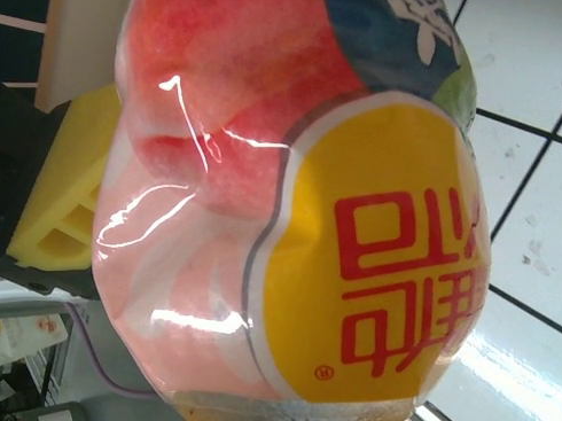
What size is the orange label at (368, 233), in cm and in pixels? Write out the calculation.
Real size ~ 4.4 cm
Endpoints: (368, 96), (368, 400)
Size in the image = 400 - 96 = 304 px
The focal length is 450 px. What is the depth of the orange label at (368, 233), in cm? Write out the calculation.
Depth = focal length * real size / size in the image = 450 * 4.4 / 304 = 6.5 cm
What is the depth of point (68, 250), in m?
0.13
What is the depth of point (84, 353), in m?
0.80
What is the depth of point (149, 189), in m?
0.07
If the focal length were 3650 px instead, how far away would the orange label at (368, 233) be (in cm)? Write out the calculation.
Depth = focal length * real size / size in the image = 3650 * 4.4 / 304 = 52.8 cm
